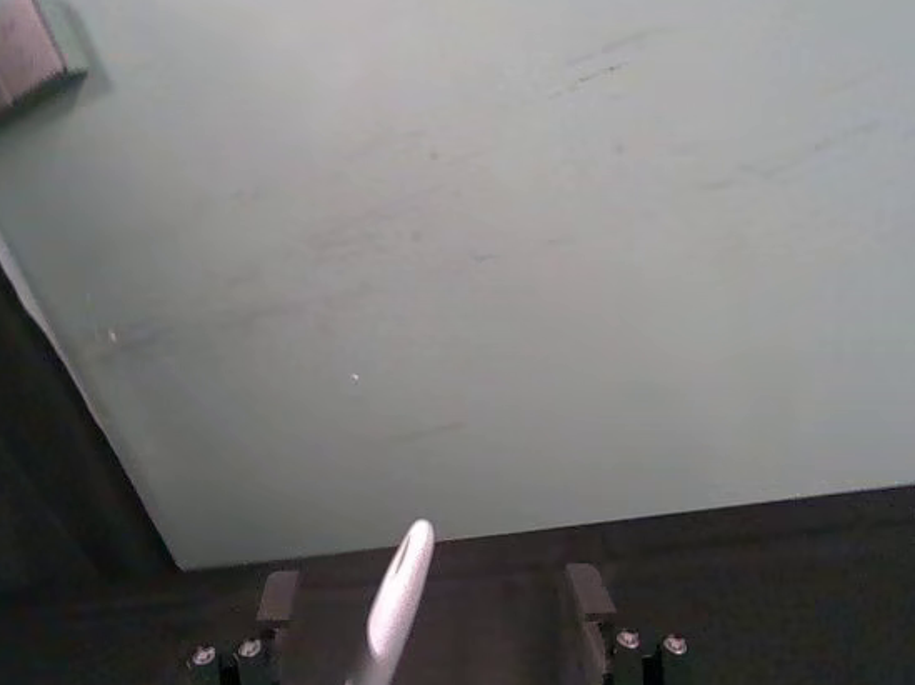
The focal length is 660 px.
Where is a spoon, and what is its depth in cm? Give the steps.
Pixel: (394, 622)
Opposite edges: (366, 628), (406, 642)
Size in pixels = sqrt((406 - 366)**2 + (642 - 628)**2) = 42 px
Physical size ~ 1.1 cm
Distance from the camera = focal length * physical size / size in pixels = 660 * 1.1 / 42 = 17.3 cm
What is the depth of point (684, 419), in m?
0.691
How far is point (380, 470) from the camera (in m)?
0.830
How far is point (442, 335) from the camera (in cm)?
73.8
